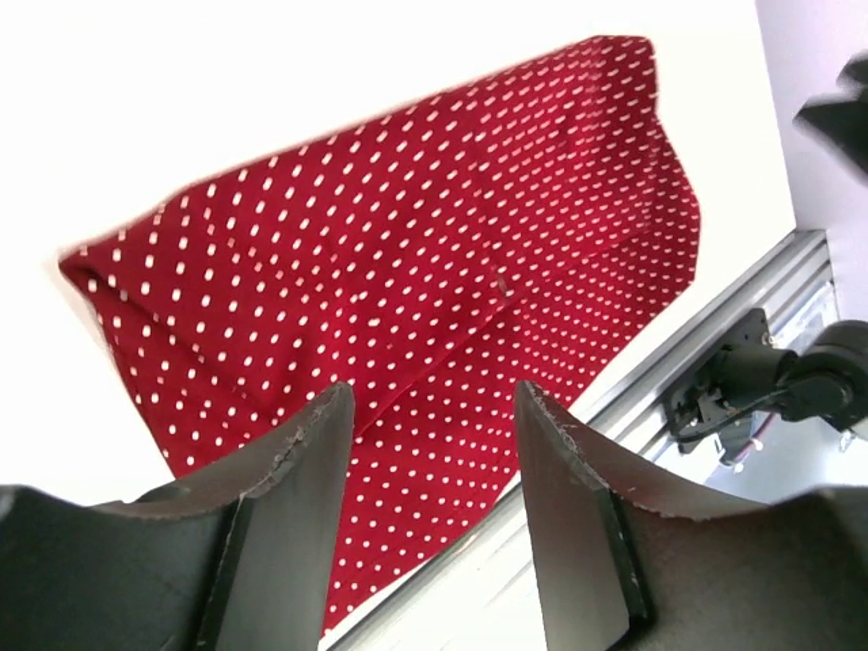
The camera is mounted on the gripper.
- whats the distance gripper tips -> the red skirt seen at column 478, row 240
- 20.9 cm.
